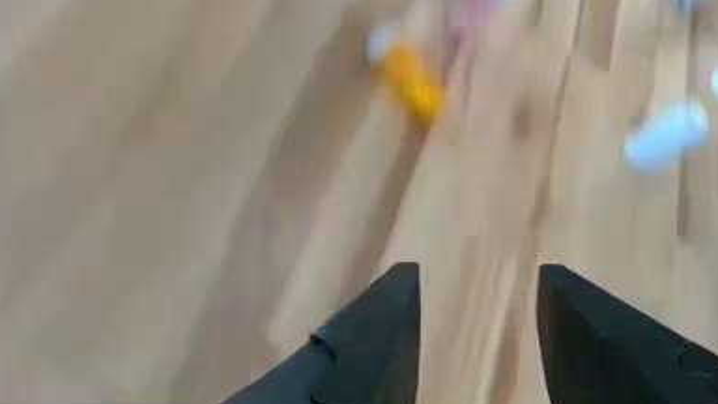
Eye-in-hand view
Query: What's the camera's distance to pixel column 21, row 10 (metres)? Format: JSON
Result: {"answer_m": 0.336}
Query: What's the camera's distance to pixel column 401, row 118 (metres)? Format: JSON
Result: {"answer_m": 0.399}
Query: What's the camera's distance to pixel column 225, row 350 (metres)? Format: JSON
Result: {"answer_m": 0.307}
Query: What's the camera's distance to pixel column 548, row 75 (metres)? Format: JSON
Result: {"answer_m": 0.469}
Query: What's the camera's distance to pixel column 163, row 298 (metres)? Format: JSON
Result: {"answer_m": 0.307}
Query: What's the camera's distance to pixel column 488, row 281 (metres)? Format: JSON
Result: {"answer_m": 0.377}
